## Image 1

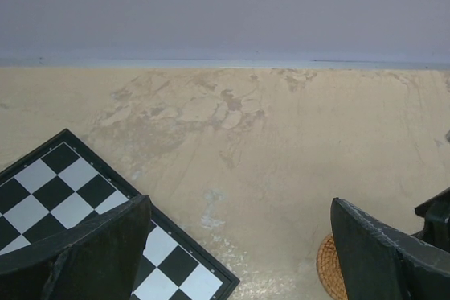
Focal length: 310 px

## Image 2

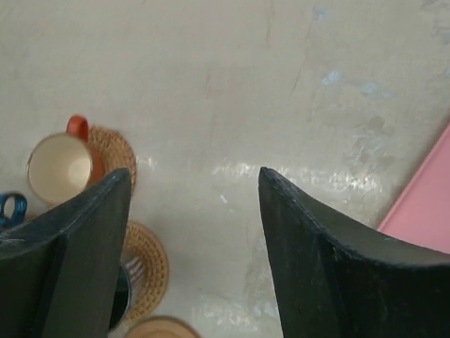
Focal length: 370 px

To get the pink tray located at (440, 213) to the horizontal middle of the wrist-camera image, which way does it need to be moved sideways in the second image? Left.
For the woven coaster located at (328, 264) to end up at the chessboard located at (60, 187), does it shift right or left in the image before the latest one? Left.
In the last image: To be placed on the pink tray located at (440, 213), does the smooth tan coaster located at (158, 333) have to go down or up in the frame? Up.
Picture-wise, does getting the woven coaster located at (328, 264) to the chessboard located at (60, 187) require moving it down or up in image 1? Up.
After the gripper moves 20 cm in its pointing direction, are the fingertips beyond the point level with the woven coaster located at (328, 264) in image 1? Yes.
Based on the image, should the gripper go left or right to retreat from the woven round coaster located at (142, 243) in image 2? Right.
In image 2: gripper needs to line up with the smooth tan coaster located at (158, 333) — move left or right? Left.
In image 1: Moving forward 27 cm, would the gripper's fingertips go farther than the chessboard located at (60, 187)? Yes.
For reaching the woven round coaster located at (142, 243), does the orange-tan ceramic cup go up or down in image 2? Down.
